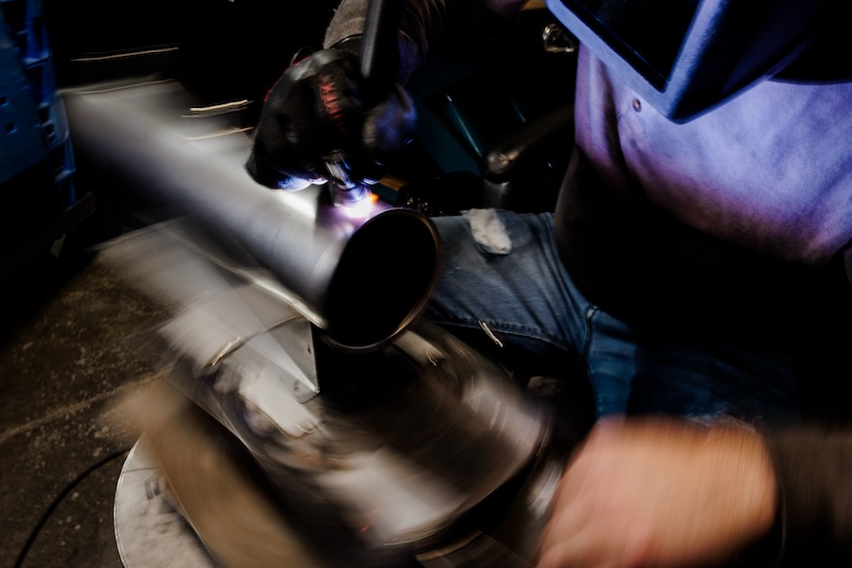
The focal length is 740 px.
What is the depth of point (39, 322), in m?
1.034
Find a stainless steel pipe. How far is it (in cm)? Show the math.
Pixel: (271, 225)
Endpoints: (66, 92), (421, 308)
Apparent span = sqrt((421 - 66)^2 + (308 - 92)^2) = 416 px
Real span ≈ 27.2 cm
Distance = focal length * real span / apparent span = 740 * 27.2 / 416 = 48.4 cm
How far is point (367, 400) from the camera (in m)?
0.561
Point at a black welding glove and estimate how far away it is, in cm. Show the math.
Pixel: (328, 123)
Endpoints: (246, 165), (403, 91)
Apparent span = sqrt((403 - 246)^2 + (165 - 91)^2) = 174 px
Real span ≈ 11.7 cm
Distance = focal length * real span / apparent span = 740 * 11.7 / 174 = 49.8 cm
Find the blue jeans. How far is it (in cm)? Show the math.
Pixel: (591, 338)
Endpoints: (446, 258), (792, 417)
Apparent span = sqrt((792 - 446)^2 + (417 - 258)^2) = 381 px
Real span ≈ 38.3 cm
Distance = focal length * real span / apparent span = 740 * 38.3 / 381 = 74.4 cm
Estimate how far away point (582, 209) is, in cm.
73.1
